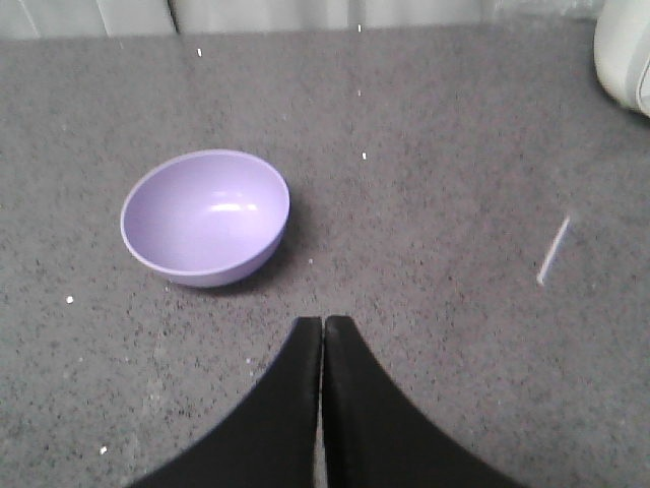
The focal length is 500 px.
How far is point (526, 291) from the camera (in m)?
0.41
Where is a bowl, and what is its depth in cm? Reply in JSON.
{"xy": [204, 218], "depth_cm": 45.8}
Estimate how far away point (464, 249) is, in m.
0.44
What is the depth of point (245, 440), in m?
0.07
